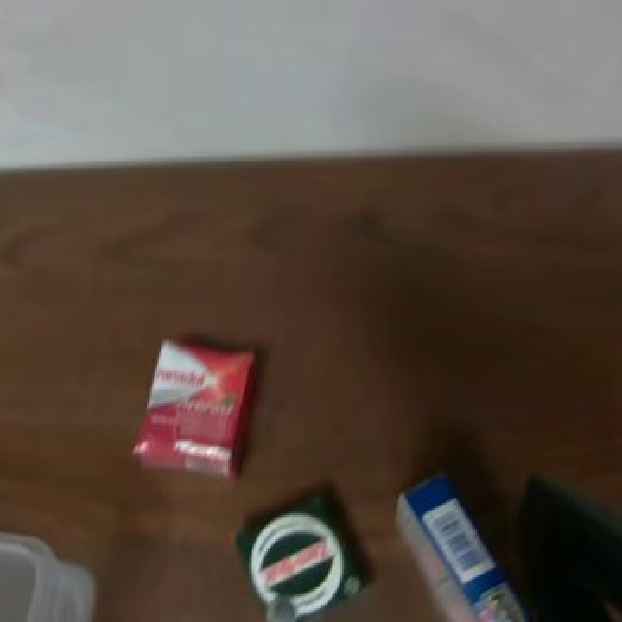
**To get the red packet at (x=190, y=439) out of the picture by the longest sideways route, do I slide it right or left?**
right

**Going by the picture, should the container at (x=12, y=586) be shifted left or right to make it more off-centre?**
left

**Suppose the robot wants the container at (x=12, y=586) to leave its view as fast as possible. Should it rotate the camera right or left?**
right

